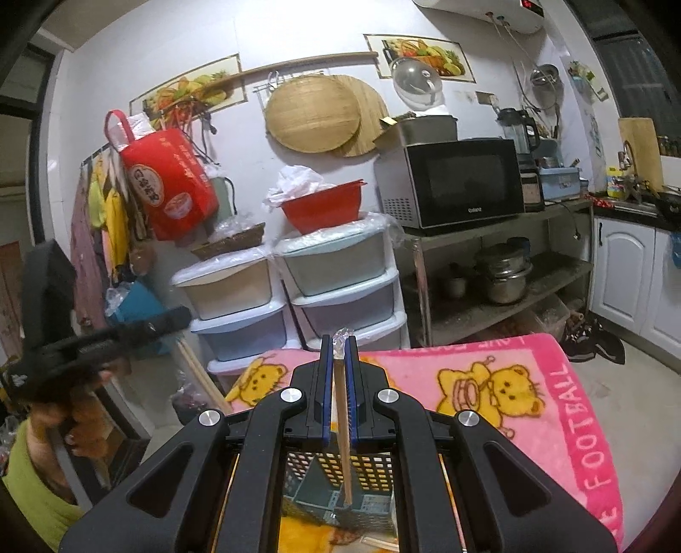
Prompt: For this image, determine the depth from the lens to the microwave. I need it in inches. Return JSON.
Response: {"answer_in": 27.3}

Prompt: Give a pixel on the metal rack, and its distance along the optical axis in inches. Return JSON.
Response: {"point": [546, 279], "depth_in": 38.1}

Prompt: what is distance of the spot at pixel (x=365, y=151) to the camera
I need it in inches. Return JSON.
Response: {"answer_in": 38.7}

